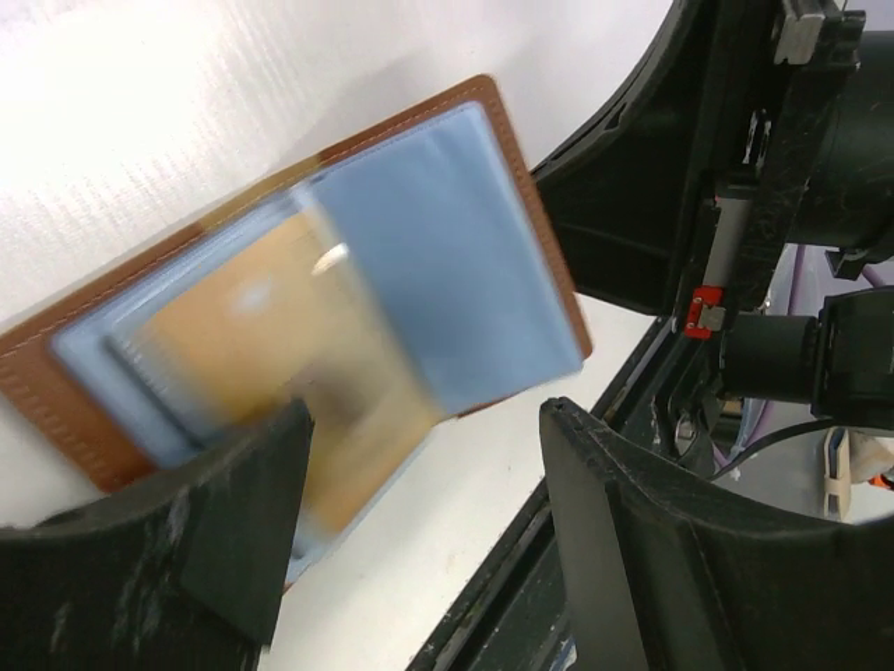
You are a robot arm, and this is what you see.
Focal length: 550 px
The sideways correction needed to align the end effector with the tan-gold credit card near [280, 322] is 4 centimetres to the left.
